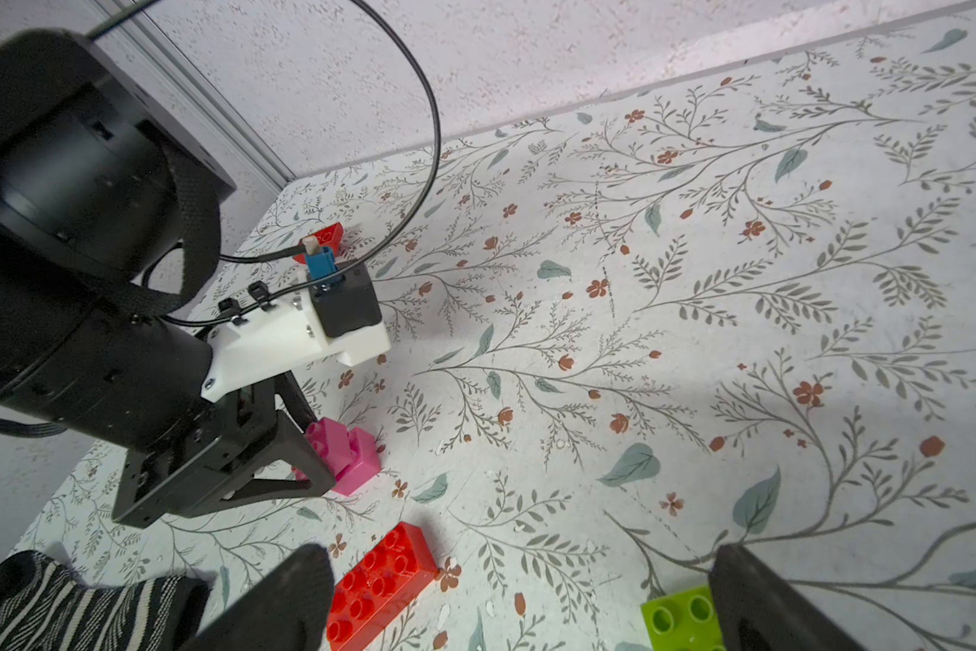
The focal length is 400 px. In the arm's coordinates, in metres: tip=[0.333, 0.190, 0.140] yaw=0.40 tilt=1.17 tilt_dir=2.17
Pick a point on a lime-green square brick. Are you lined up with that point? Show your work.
Lime-green square brick: pixel (679, 615)
Spot straight below the gripper: (638, 622)
Error right in the image ≈ 0.021 m
Error up in the image ≈ 0.000 m
Image right, in the arm's axes = (cos(yaw), sin(yaw)) = (cos(0.40), sin(0.40)) = (0.921, 0.389)
Image up, in the arm's axes = (-sin(yaw), cos(yaw)) = (-0.389, 0.921)
Move = error right × image right + error up × image up = 0.021 × (0.921, 0.389) + 0.000 × (-0.389, 0.921) = (0.019, 0.008) m
New position = tip + move = (0.333, 0.190) + (0.019, 0.008) = (0.352, 0.198) m
Distance to move = √(0.019² + 0.008²) = 0.021 m
Lined up (within 0.02 m)? 0.021 ≥ 0.02, so no
